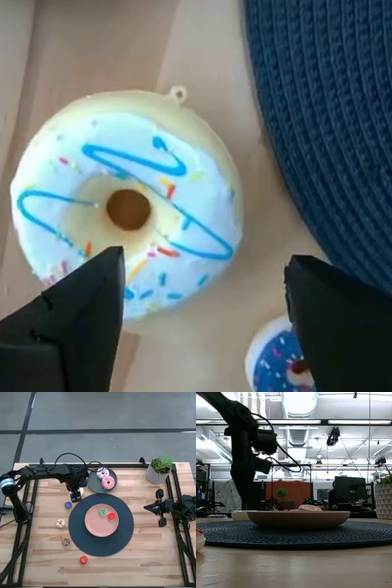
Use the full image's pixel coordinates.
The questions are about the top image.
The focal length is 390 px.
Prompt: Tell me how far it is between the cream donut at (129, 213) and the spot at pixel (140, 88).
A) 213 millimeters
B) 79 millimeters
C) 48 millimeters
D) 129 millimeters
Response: C

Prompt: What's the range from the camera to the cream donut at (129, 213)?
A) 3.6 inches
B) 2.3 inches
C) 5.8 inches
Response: C

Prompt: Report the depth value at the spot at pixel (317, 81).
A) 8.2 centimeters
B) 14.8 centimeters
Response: B

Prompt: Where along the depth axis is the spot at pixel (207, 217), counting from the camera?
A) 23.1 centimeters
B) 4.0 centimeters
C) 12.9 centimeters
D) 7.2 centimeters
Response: C

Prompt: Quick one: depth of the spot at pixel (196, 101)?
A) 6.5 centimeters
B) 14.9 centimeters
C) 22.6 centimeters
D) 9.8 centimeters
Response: B

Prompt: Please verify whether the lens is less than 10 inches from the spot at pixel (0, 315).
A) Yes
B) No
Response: A

